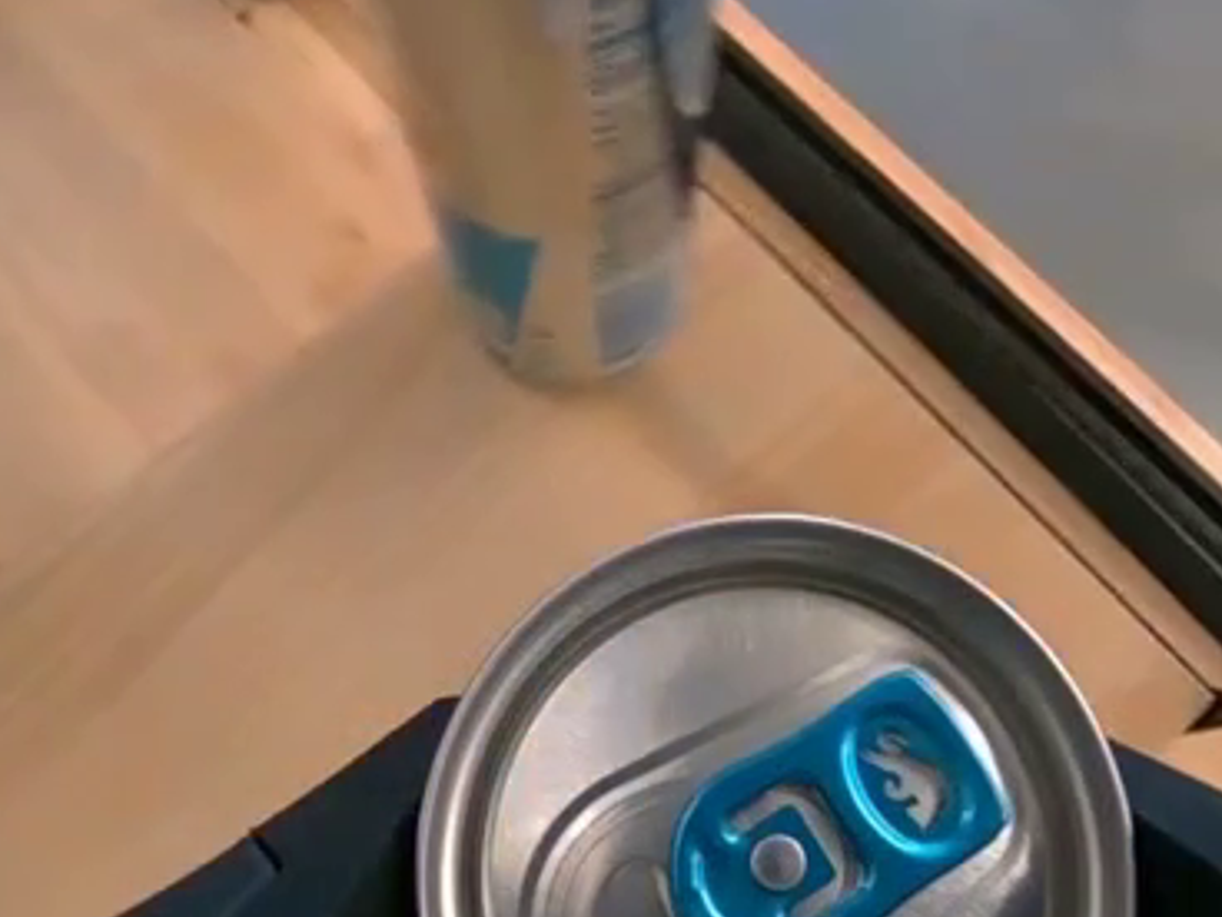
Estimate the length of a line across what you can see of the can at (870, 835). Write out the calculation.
True size ≈ 5.1 cm
Edges: (420, 835), (1127, 835)
Size in pixels = 1127 - 420 = 707 px
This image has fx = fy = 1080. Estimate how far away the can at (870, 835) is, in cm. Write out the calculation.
Distance = focal length * true size / size in pixels = 1080 * 5.1 / 707 = 7.8 cm
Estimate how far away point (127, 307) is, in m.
0.41
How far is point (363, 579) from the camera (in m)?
0.24
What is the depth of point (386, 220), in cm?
42.2
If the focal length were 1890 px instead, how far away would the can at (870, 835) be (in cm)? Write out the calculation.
Distance = focal length * true size / size in pixels = 1890 * 5.1 / 707 = 13.6 cm
